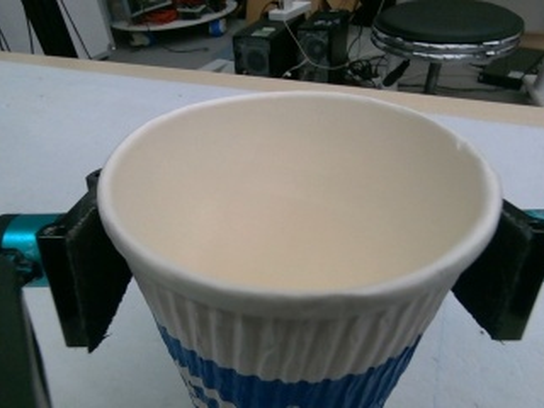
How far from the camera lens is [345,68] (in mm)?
1737

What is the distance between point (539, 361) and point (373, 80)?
6.015ft

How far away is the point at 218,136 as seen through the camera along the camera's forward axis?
92mm

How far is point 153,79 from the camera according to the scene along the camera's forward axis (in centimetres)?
37.6

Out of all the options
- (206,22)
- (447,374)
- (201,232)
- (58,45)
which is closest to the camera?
(201,232)

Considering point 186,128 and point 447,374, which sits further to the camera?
point 447,374

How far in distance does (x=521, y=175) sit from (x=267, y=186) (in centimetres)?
18.7

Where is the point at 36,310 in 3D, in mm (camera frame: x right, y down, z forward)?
(-106, 48, 159)

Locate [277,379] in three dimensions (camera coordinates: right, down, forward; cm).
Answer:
(0.1, 3.1, 6.5)

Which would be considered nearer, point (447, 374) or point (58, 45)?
point (447, 374)

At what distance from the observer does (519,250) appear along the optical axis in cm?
7.6

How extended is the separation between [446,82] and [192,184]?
6.492 feet

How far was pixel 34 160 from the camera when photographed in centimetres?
25.9

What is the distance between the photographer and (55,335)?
0.488ft

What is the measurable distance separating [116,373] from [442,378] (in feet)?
0.388

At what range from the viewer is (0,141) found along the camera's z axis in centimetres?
28.3

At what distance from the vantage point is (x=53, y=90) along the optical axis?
362mm

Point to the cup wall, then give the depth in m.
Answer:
(298,340), 0.057 m
